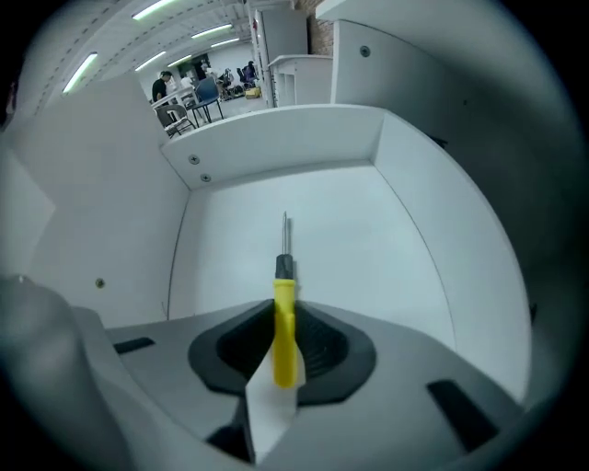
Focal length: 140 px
In this image, the drawer at pixel column 360, row 247 is behind the handle at pixel column 287, row 313 by roughly 0.8 inches.
Straight-line distance, the drawer at pixel column 360, row 247 to the spot at pixel column 352, row 238: 0.4 inches.
The segment joining the handle at pixel column 287, row 313 and the spot at pixel column 216, row 150 has a length of 7.1 inches.
From the lens, the spot at pixel column 301, row 269 is about 4.8 inches away.
The spot at pixel column 399, row 182 and the spot at pixel column 301, row 269 sit about 5.9 inches from each other.
Measured point to point, the spot at pixel column 372, row 250 and the spot at pixel column 285, row 217 are 3.6 inches apart.
The spot at pixel column 216, row 150 has a depth from the camera of 5.3 inches.
